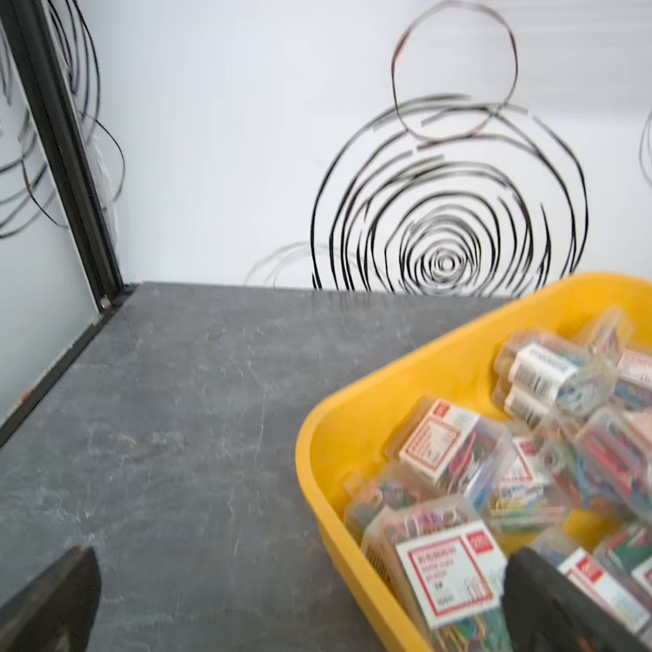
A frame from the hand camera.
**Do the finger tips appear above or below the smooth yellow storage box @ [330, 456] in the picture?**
Below.

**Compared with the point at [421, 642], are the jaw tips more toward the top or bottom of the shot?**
Top.

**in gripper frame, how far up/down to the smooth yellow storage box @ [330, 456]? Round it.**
4 inches down.

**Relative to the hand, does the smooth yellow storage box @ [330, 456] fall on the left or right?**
Right.

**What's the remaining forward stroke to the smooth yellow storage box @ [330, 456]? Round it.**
5 inches.

